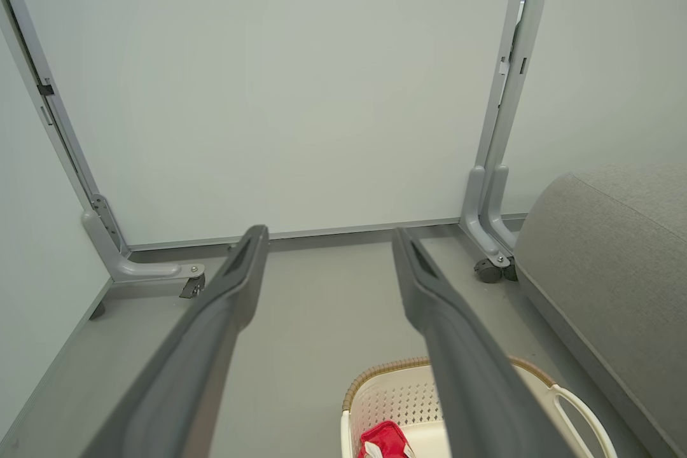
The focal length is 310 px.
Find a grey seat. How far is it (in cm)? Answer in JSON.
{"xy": [621, 247], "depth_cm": 44.6}
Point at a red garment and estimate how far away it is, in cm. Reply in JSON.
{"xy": [387, 436], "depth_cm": 46.7}
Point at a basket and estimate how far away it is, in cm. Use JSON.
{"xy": [392, 395], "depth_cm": 47.0}
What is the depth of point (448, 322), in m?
0.07
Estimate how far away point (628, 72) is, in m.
0.73
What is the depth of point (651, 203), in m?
0.44
